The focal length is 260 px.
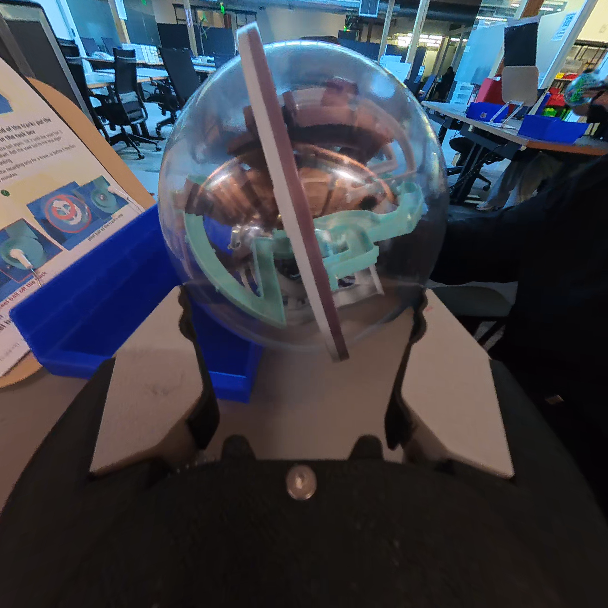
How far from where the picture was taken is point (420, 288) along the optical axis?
120 mm

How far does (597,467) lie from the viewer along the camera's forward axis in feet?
0.884

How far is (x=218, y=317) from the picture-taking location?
0.120m

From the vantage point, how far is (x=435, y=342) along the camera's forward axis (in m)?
0.089

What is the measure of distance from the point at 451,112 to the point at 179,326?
11.260 feet

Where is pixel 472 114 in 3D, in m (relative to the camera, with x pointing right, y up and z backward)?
(1.510, 1.697, -2.289)

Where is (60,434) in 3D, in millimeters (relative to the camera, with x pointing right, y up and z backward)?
(-59, -32, -61)

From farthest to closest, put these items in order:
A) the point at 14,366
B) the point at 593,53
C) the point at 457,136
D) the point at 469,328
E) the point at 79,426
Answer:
the point at 593,53 → the point at 457,136 → the point at 469,328 → the point at 14,366 → the point at 79,426

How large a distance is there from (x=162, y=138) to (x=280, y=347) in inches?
192.21

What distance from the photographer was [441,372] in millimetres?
78

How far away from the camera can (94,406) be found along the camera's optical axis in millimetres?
68

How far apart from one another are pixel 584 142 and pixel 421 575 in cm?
265.9

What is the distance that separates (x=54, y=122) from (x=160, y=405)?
17.94 inches

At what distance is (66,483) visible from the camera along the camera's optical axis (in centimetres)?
5.3

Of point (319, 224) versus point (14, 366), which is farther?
point (14, 366)

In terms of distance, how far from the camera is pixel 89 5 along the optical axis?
4637 mm

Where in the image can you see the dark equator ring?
(289,197)

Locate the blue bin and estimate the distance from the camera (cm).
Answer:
(108,296), 30.9 cm

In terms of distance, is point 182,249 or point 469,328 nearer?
point 182,249
